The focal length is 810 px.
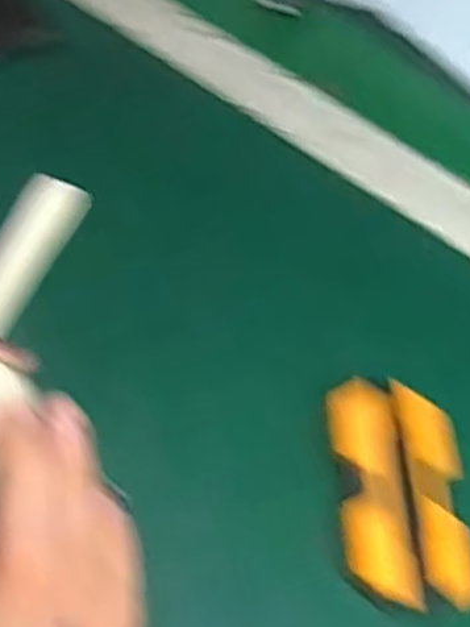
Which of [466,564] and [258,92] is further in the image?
[258,92]

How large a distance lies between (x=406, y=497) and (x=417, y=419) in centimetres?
3.0

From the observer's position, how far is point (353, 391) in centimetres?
32.5

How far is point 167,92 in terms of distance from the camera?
429 mm

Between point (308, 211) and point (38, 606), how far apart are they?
0.879 feet

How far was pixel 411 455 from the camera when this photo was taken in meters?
0.316

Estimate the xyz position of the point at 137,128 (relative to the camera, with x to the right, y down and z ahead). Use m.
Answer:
(-0.051, -0.097, 0.417)

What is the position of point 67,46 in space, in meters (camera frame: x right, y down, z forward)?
(-0.092, -0.148, 0.433)

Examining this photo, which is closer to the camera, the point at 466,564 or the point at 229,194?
the point at 466,564

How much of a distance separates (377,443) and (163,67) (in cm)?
24.5

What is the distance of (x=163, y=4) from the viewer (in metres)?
0.469

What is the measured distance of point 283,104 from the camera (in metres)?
0.435

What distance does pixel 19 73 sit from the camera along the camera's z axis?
0.421 m

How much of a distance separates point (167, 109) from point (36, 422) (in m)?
0.249

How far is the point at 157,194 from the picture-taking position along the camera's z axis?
1.334 feet

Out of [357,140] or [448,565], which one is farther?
[357,140]

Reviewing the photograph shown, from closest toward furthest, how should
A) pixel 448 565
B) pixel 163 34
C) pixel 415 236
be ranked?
pixel 448 565 < pixel 415 236 < pixel 163 34

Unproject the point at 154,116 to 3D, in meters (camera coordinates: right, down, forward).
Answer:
(-0.043, -0.105, 0.422)

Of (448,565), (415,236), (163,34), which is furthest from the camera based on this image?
(163,34)

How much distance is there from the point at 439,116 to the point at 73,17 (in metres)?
0.277

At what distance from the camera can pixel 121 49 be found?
448 mm

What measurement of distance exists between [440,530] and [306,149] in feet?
0.683

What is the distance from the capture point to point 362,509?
0.304m
